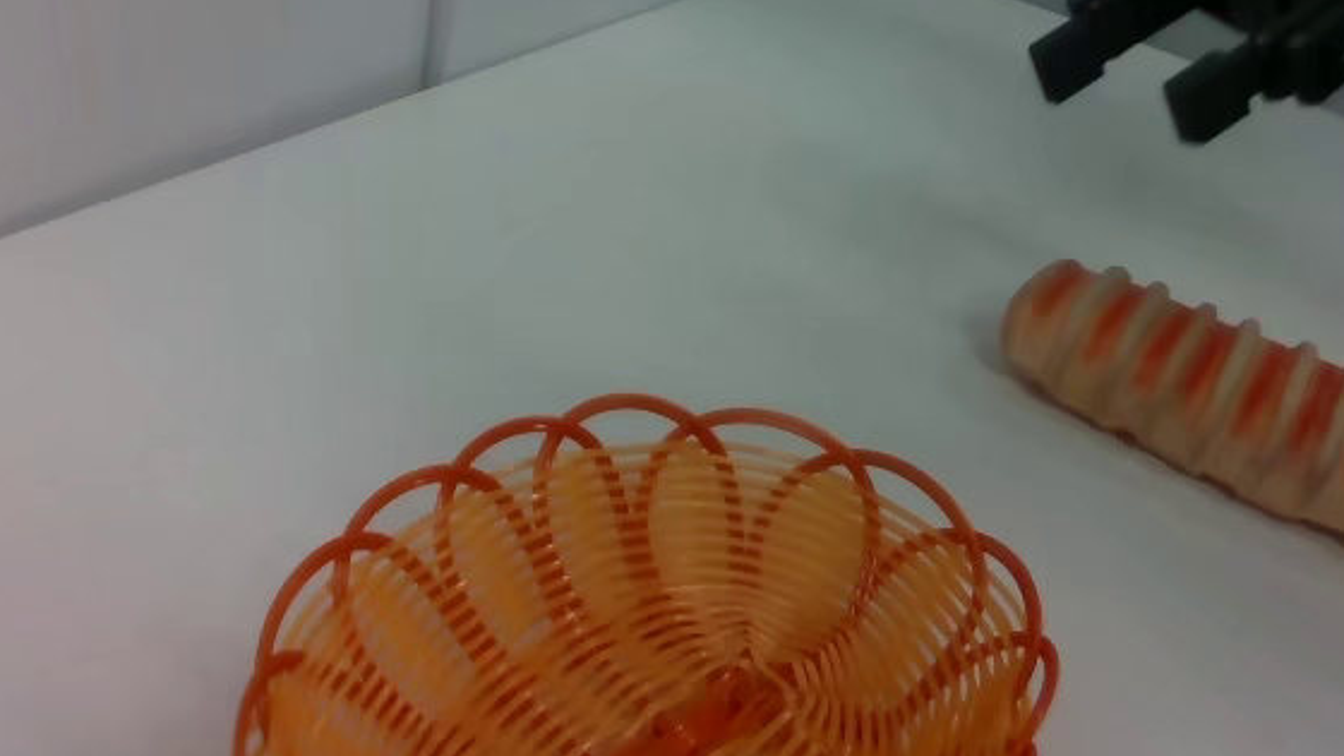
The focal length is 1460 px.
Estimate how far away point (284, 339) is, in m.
0.425
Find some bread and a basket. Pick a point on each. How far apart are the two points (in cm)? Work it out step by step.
Bread: pixel (1242, 409), depth ≈ 42.9 cm
Basket: pixel (692, 622), depth ≈ 34.1 cm
Difference across the image ≈ 16.8 cm
Depth difference = 42.9 - 34.1 = 8.8 cm
Distance = √(difference across the image² + depth difference²) = √(16.8² + 8.8²) = 19.0 cm
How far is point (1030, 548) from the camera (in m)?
0.406
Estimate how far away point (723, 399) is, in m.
0.440
